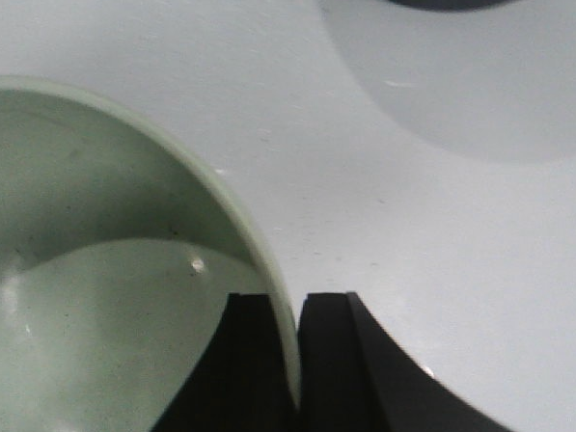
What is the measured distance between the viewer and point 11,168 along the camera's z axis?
144 mm

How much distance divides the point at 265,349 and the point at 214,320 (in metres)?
0.075

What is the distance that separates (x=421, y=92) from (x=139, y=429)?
7.22 inches

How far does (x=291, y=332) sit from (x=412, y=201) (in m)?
0.146

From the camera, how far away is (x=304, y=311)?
0.343 feet

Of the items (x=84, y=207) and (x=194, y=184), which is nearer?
(x=84, y=207)

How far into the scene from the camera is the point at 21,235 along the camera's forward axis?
6.14 inches

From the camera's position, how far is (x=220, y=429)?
0.070m

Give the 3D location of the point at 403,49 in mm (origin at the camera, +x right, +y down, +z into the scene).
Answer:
(55, -79, 226)

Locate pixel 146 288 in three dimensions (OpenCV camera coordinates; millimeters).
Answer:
(-48, 25, 162)

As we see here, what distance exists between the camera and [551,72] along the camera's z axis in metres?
0.225

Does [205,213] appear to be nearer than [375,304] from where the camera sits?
Yes

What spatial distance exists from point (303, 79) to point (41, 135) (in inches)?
4.94

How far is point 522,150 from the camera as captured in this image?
226mm

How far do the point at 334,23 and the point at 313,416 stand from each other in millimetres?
195

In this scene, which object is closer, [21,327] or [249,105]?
[21,327]

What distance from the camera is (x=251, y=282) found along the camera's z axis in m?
0.164

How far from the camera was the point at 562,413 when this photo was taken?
22.9cm

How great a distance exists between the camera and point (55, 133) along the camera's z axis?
14.1 cm

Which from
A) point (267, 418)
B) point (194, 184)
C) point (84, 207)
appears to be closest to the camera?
point (267, 418)

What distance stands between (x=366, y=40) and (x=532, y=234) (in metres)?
0.121

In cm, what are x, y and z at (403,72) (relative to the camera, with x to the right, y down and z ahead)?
(5.5, -6.8, 22.6)

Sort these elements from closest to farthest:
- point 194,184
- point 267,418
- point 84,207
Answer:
1. point 267,418
2. point 84,207
3. point 194,184
